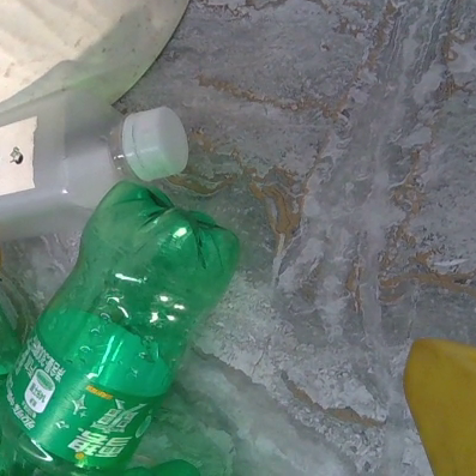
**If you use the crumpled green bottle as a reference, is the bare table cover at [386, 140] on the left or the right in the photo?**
Right

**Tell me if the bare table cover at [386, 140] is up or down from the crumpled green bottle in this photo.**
Up

